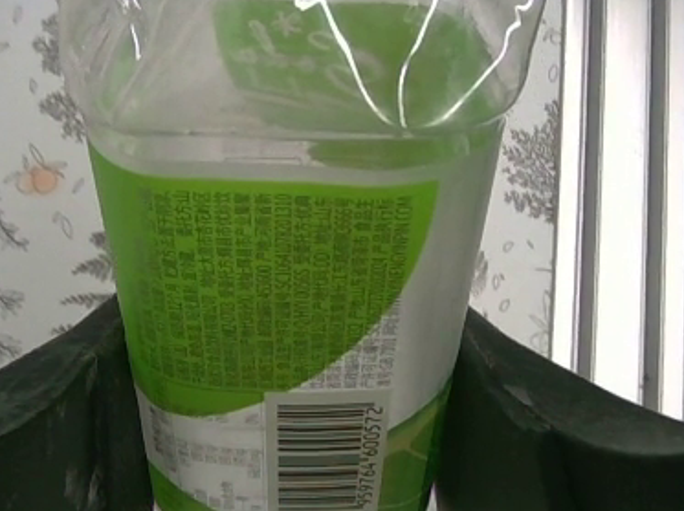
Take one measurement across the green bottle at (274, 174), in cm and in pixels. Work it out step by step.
Real span ~ 4.6 cm
Edge pixels: (94, 174), (492, 174)
Span in the image = 492 - 94 = 398 px
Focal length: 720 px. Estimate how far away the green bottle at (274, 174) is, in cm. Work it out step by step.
Depth = focal length * real span / span in the image = 720 * 4.6 / 398 = 8.3 cm
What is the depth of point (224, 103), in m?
0.074
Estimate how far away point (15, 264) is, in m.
0.293
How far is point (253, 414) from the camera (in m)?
0.097
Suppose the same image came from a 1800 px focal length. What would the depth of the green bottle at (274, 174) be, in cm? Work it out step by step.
Depth = focal length * real span / span in the image = 1800 * 4.6 / 398 = 20.8 cm
